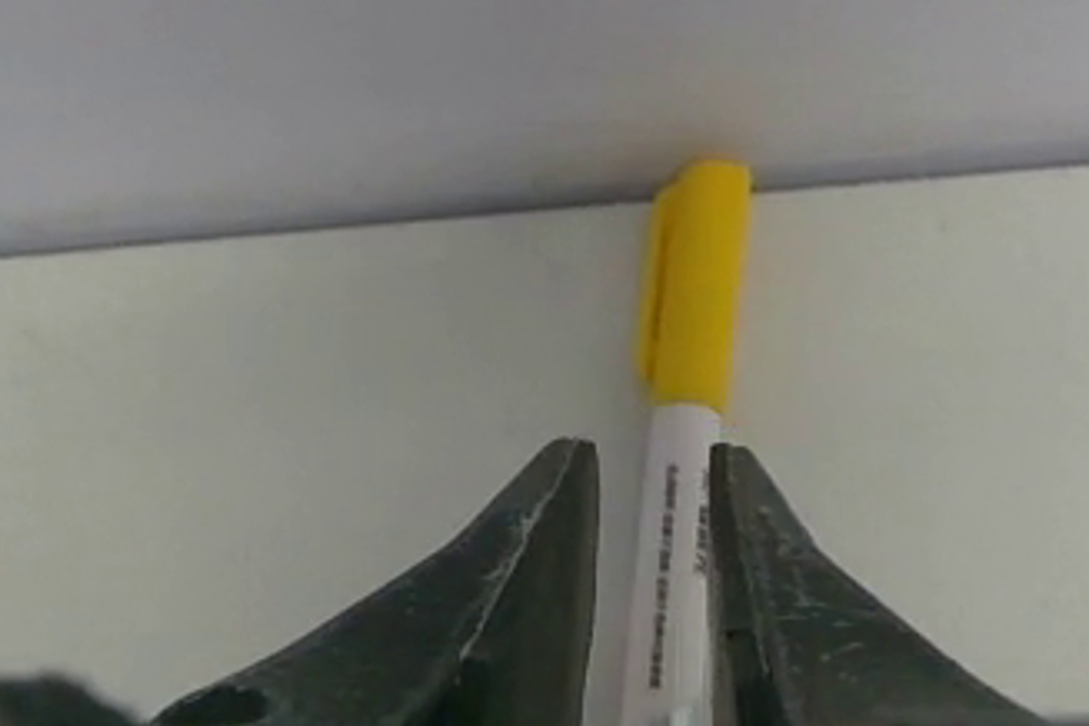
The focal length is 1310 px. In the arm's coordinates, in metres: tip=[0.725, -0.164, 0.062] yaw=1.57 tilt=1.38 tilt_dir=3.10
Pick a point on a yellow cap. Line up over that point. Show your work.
Yellow cap: pixel (701, 211)
Going straight down, the gripper lands at: (651, 584)
Gap right in the image ≈ 0.005 m
Gap up in the image ≈ 0.059 m
Image right, in the arm's axes = (cos(yaw), sin(yaw)) = (cos(1.57), sin(1.57)) = (0.001, 1.000)
Image up, in the arm's axes = (-sin(yaw), cos(yaw)) = (-1.000, 0.001)
Move = gap right × image right + gap up × image up = 0.005 × (0.001, 1.000) + 0.059 × (-1.000, 0.001) = (-0.059, 0.005) m
New position = tip + move = (0.725, -0.164) + (-0.059, 0.005) = (0.666, -0.159) m
Length of the move = √((-0.059)² + 0.005²) = 0.059 m
Already lined up (within 0.02 m)? 0.059 ≥ 0.02, so no
